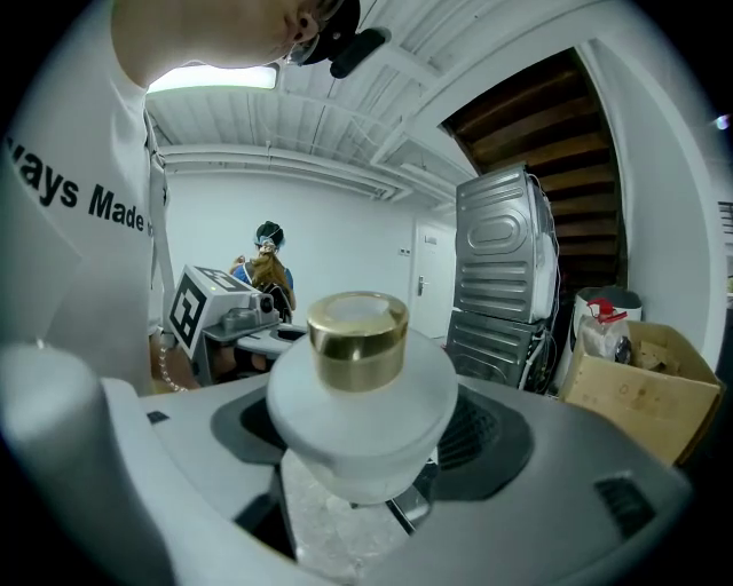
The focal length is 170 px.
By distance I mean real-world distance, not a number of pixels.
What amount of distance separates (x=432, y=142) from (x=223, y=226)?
236.3cm

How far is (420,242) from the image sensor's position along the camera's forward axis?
2.746m

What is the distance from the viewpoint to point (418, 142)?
1.318m

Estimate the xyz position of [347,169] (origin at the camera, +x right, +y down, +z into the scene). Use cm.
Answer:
(-21.7, -133.5, 168.2)

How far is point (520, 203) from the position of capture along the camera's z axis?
65.8 centimetres

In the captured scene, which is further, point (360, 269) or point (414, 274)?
point (414, 274)

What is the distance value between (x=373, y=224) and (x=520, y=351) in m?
2.206

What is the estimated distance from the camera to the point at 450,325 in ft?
3.525

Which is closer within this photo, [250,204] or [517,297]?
[517,297]

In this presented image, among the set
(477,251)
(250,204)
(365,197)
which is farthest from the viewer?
(365,197)

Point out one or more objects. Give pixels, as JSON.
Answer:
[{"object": "bottle", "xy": [363, 396]}]

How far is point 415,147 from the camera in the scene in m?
1.590

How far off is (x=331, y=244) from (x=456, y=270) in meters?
1.574

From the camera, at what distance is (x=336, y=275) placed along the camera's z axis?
2.204 meters

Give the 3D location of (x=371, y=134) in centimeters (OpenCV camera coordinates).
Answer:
(4.5, -165.9, 147.3)

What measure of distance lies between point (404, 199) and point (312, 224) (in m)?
1.523

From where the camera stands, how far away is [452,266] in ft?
10.231

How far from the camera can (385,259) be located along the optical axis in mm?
2489
